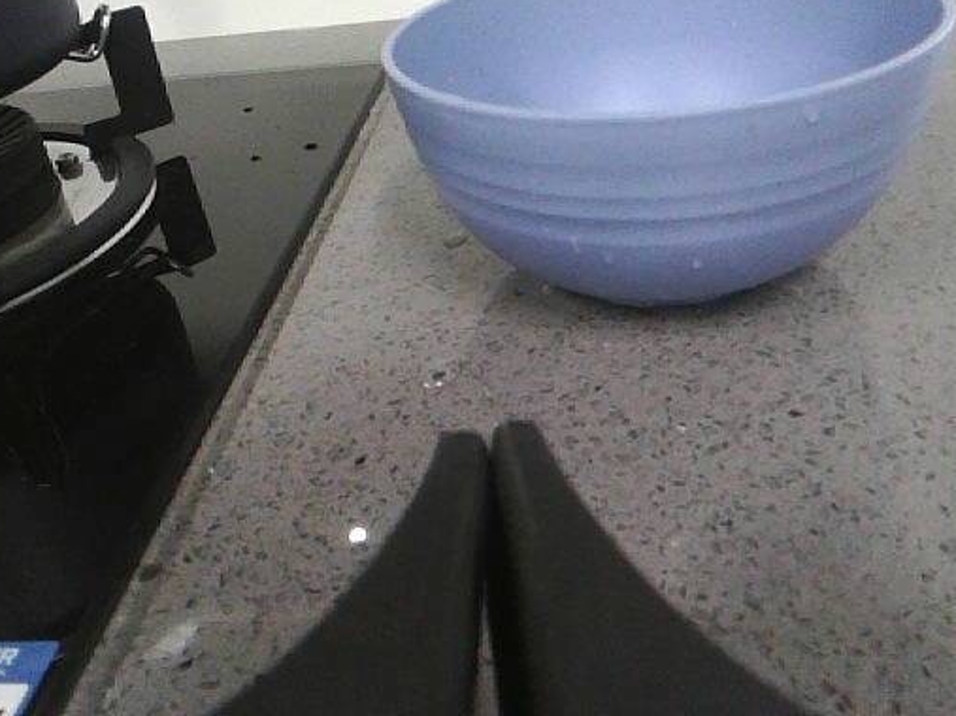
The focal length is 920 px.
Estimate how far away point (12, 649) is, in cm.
17.2
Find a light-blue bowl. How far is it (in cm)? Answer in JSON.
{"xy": [675, 123], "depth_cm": 18.8}
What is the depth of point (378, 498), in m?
0.21
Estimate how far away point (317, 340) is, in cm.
26.6
